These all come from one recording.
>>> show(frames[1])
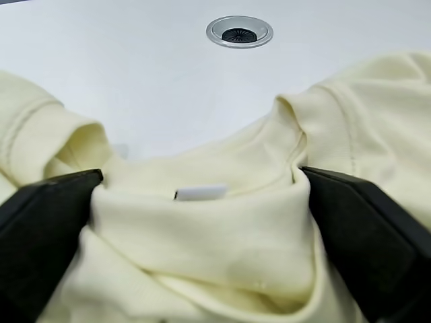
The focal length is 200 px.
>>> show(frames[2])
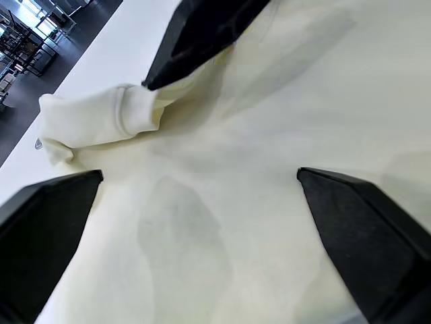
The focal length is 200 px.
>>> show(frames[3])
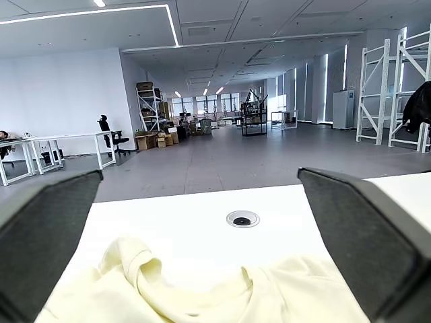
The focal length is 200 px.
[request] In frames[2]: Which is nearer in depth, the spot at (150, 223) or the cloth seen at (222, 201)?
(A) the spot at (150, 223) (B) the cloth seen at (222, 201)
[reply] B
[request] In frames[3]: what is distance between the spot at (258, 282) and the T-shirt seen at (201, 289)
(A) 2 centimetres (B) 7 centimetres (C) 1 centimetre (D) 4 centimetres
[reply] B
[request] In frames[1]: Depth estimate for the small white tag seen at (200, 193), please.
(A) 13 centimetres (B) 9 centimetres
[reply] B
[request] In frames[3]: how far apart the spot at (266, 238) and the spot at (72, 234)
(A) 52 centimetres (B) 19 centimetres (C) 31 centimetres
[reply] C
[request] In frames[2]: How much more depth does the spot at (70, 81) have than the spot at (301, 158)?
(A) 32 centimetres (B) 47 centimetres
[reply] A
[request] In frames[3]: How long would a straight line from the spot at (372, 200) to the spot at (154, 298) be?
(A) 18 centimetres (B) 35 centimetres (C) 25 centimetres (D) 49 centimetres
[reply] C
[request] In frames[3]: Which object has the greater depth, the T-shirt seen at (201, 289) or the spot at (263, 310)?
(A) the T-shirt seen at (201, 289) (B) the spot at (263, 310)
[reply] A
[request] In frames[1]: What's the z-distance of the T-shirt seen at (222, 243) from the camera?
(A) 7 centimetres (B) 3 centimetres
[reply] A
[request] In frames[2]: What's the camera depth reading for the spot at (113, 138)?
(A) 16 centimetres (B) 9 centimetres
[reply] A
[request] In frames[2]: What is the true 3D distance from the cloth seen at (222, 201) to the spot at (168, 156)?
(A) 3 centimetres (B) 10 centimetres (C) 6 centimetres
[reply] C
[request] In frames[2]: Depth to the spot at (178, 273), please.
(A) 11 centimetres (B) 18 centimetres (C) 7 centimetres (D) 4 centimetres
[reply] A
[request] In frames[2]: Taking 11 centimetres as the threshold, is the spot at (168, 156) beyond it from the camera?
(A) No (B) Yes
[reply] B
